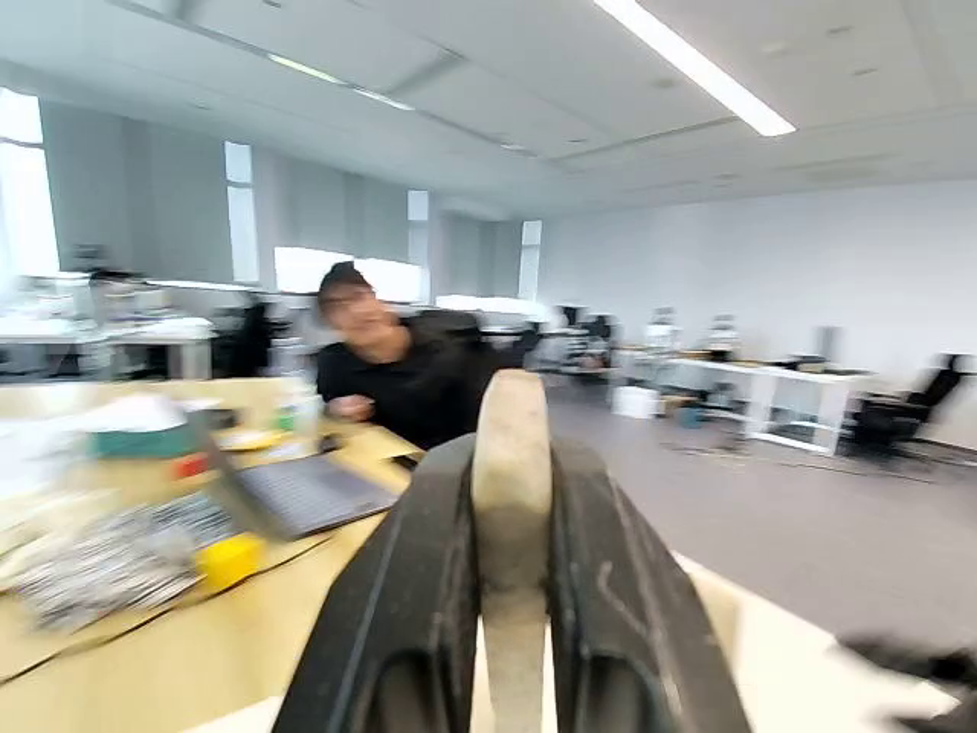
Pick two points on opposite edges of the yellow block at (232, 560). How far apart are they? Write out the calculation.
True size: about 5.6 cm
Edge pixels: (223, 541), (242, 579)
Size in the image = sqrt((242 - 223)^2 + (579 - 541)^2) = 42 px
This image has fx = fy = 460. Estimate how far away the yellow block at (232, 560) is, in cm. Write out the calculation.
Depth = focal length * true size / size in the image = 460 * 5.6 / 42 = 61.3 cm
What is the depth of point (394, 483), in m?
0.926
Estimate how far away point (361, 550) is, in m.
0.066
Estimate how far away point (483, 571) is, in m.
0.076
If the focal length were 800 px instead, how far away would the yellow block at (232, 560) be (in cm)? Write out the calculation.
Depth = focal length * true size / size in the image = 800 * 5.6 / 42 = 106.7 cm
